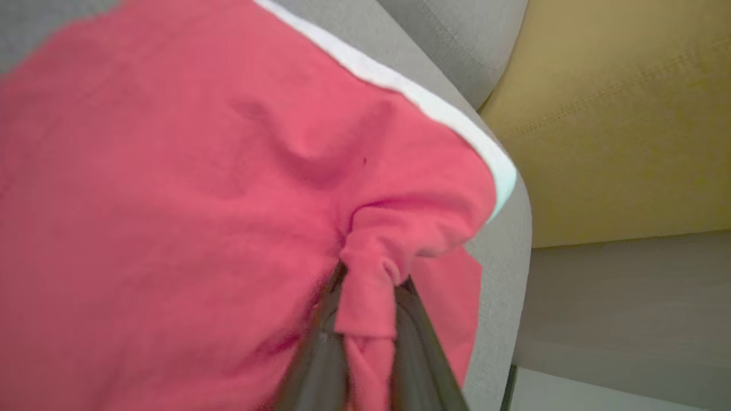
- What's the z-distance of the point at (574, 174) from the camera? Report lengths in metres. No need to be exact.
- The point at (574, 174) lies at roughly 0.38 metres from the camera.
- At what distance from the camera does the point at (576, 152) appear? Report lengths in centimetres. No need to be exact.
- In camera coordinates, the point at (576, 152) has a depth of 36 centimetres.
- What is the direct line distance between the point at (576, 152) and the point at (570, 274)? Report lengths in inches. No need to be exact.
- The direct distance between the point at (576, 152) and the point at (570, 274) works out to 10 inches.
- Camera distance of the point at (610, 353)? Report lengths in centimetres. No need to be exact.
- In camera coordinates, the point at (610, 353) has a depth of 41 centimetres.
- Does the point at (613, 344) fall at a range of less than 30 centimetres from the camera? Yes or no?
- no
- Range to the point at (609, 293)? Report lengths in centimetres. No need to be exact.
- Measured from the camera, the point at (609, 293) is 44 centimetres away.
